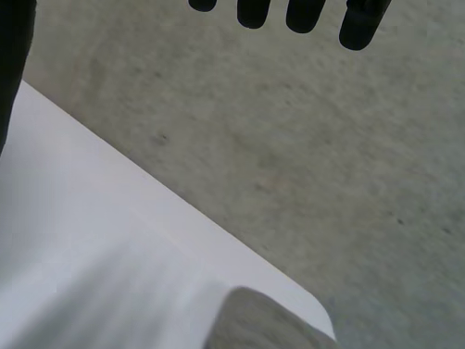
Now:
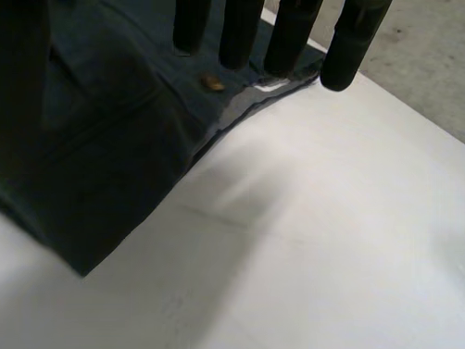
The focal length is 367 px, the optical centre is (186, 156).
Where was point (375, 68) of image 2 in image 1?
[151, 163]
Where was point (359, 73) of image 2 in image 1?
[139, 168]
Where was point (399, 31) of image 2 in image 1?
[165, 137]
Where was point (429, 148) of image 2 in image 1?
[178, 236]
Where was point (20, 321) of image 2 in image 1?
out of view
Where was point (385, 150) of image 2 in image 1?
[131, 248]
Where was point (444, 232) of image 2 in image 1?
[156, 316]
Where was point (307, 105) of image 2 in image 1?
[66, 215]
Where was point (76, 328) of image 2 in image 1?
out of view
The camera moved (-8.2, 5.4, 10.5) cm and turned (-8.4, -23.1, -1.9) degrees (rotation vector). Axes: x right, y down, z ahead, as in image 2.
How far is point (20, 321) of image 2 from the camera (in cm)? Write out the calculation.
Match in image 1: out of view, so can't triangulate
Estimated depth ≈ 13.7 cm
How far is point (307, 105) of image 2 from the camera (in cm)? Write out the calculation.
Match in image 1: (66, 215)
Lens distortion: small
Corrected for the turn = (66, 215) rotated by (8.4, 23.1, 1.9) degrees = (218, 157)
Shift in x = 218 − 307 = -89 px
Pixels from centre = 218 − 186 = 32 px
Depth = (focal length × move right − pixels from centre × move ahead) / shift = (367 × (-8.2) − 32 × 10.5) / (-89) = (-3009.4 − 336) / (-89) = -3345.4 / (-89) = 37.6 cm
